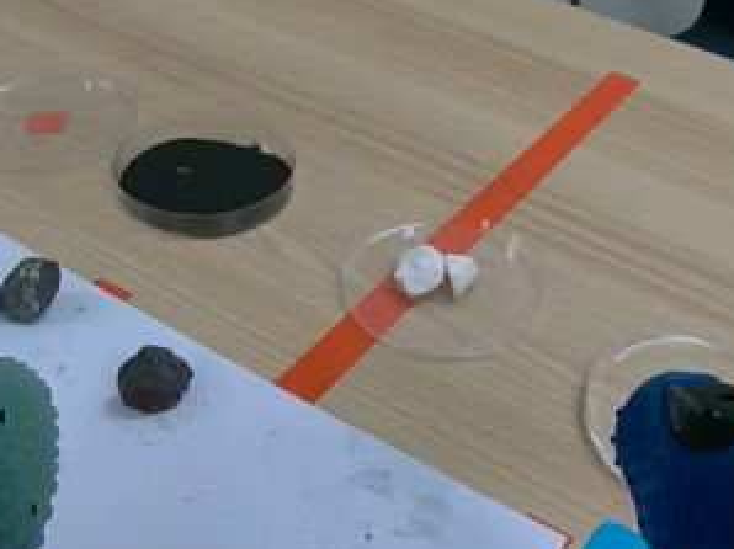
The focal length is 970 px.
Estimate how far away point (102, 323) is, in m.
0.408
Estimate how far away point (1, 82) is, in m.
0.529
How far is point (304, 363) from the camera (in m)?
0.402
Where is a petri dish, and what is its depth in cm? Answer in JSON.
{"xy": [439, 326], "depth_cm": 42.1}
